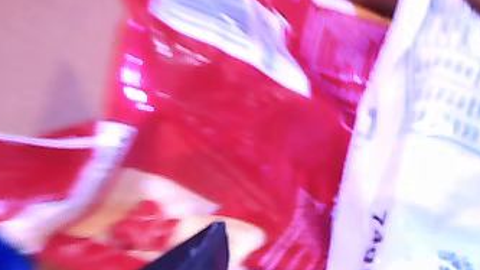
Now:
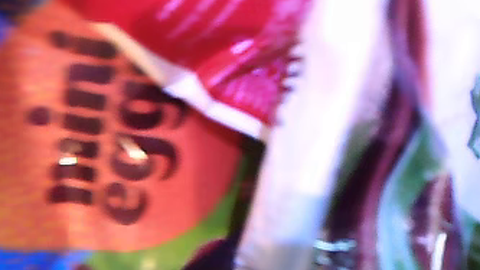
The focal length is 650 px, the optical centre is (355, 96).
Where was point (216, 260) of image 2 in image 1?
on the gripper
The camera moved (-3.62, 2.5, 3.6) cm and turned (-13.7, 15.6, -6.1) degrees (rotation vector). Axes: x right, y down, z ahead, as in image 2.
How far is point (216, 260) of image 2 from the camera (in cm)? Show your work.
In image 1: it moves with the camera, so can't triangulate
Depth by eye ≈ 11.1 cm
